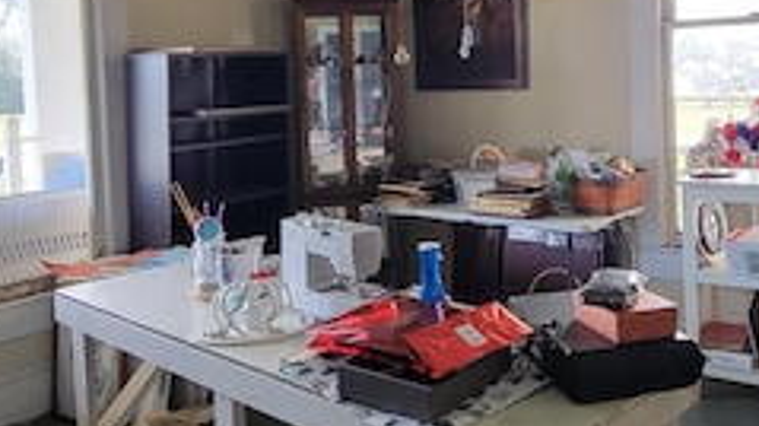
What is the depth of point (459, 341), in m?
1.71
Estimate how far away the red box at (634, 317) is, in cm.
170.9
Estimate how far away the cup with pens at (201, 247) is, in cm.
243.9
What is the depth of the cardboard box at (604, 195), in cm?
355.3
